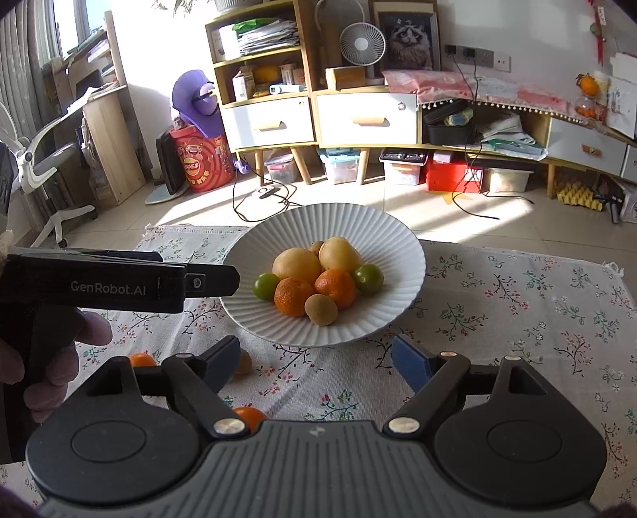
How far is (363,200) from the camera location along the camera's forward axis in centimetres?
108.5

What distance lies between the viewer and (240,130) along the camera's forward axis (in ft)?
3.522

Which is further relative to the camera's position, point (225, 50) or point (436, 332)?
point (225, 50)

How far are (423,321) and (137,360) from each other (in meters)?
0.274

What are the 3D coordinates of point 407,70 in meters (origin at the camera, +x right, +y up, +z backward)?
(0.351, 0.765, -0.906)

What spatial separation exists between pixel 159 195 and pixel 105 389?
1.613 meters

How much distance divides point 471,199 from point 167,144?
1.333 m

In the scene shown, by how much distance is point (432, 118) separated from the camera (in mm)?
883

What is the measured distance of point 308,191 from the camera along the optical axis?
1178 millimetres

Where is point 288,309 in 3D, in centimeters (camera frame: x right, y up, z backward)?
(-2.4, -3.3, -25.6)

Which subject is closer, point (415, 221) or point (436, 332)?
point (436, 332)

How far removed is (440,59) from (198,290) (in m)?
1.301

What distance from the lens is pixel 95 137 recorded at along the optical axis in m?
1.211

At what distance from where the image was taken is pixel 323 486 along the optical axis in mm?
38

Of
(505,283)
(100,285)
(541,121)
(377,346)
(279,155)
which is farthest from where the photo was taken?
(279,155)

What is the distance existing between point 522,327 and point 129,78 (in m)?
2.000

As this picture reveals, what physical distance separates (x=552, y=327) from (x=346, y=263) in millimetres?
229

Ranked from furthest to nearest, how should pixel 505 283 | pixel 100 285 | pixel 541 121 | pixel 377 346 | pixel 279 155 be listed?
pixel 279 155 > pixel 541 121 > pixel 505 283 > pixel 377 346 > pixel 100 285

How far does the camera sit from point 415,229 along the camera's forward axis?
0.909 meters

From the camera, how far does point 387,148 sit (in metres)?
1.076

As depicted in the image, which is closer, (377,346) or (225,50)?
(377,346)

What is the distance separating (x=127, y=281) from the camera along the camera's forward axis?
109mm

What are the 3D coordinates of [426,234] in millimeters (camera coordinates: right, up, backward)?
(345, 112, -879)
